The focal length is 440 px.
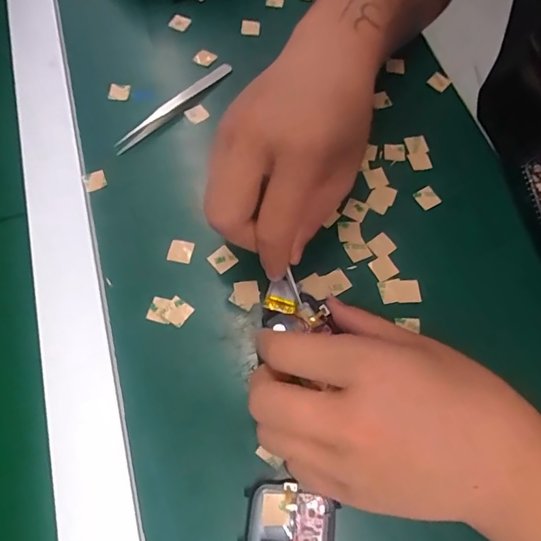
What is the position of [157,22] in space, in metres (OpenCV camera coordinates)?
(-0.098, -0.216, 0.381)

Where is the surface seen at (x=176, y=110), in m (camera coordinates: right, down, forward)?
(-0.071, -0.122, 0.333)

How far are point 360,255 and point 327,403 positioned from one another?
0.126 meters

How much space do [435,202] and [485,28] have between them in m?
0.680

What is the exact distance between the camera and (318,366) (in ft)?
0.644

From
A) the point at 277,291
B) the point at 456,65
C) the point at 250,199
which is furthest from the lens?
the point at 456,65

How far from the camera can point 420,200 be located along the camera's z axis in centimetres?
31.0

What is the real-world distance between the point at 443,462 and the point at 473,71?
849 mm

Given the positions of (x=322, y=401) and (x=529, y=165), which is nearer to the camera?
(x=322, y=401)

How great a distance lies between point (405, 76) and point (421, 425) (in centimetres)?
29.1

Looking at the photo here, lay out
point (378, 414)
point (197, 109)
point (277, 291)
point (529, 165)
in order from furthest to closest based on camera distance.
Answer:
point (197, 109) → point (529, 165) → point (277, 291) → point (378, 414)

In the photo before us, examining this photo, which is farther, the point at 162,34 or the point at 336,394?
the point at 162,34

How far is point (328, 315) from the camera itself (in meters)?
0.261

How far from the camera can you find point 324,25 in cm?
25.5

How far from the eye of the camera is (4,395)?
1000 mm

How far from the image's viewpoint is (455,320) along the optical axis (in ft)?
1.054

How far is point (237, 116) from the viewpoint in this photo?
8.86 inches

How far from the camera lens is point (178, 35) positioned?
378 mm

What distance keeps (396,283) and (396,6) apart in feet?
0.581

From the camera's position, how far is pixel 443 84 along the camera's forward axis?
1.177 ft

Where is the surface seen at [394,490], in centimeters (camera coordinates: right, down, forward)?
(5.4, 9.6, 18.9)

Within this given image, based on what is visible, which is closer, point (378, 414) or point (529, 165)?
point (378, 414)

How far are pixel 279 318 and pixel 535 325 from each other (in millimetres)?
181
